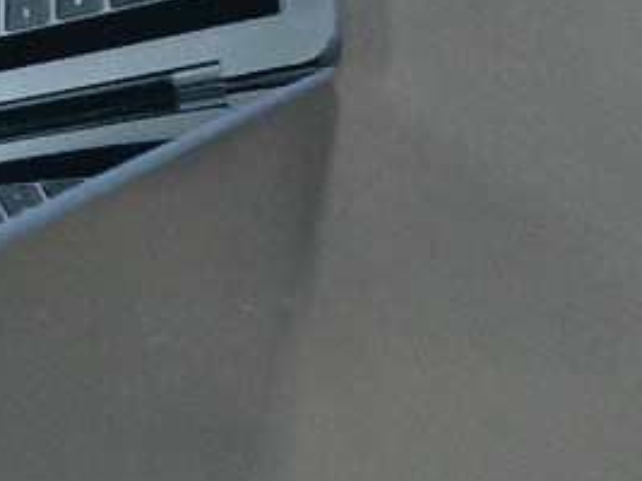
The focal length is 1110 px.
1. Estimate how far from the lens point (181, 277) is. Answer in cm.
about 30.9 cm
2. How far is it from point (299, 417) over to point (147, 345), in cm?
about 5.0 cm
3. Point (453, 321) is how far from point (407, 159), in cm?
about 4.3 cm
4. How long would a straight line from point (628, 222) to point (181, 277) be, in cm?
about 11.9 cm
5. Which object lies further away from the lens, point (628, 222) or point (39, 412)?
point (39, 412)
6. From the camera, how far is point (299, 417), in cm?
about 29.0 cm
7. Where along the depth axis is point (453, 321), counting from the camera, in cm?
about 28.0 cm
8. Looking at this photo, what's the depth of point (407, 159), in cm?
about 29.0 cm
